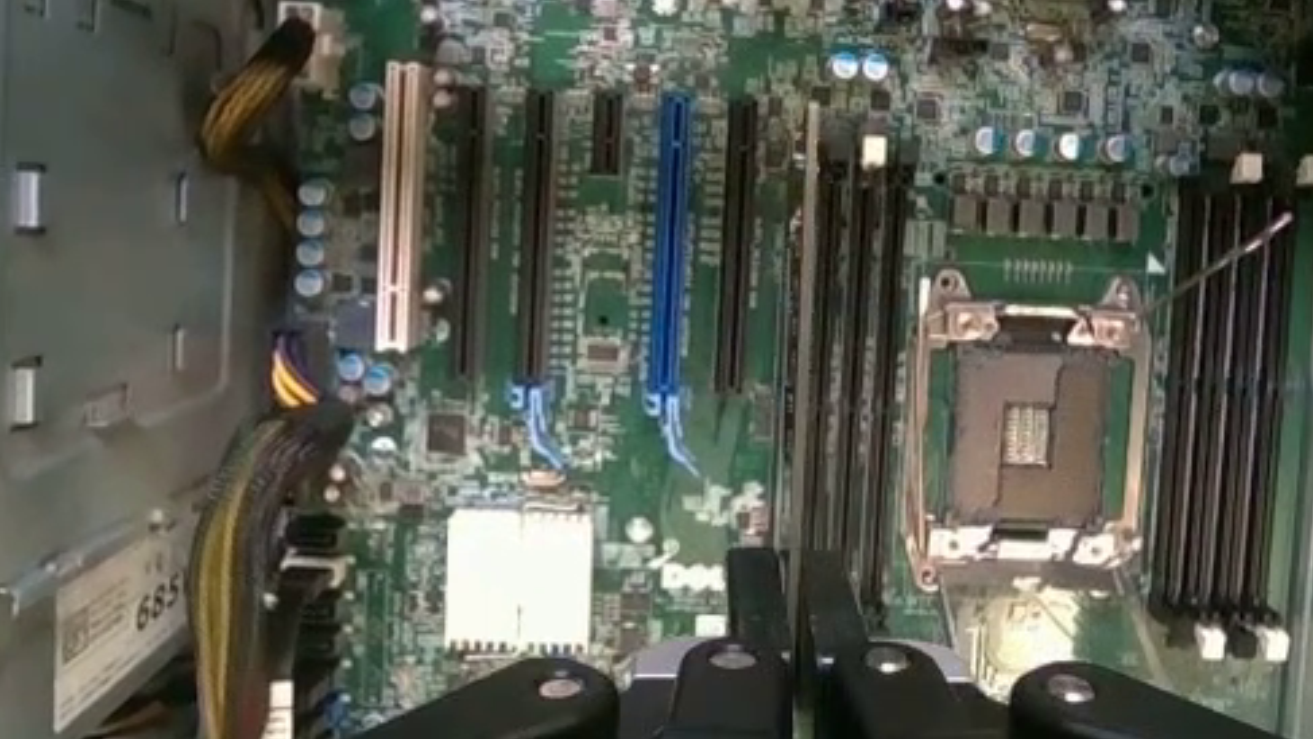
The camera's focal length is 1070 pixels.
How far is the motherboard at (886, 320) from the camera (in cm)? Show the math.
True span ~ 32.2 cm
Edge pixels: (289, 320), (1306, 320)
Span in pixels = 1306 - 289 = 1017 px
Depth = focal length * true span / span in pixels = 1070 * 32.2 / 1017 = 33.9 cm
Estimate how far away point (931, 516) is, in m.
0.336
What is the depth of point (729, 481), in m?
0.335
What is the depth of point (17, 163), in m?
0.201
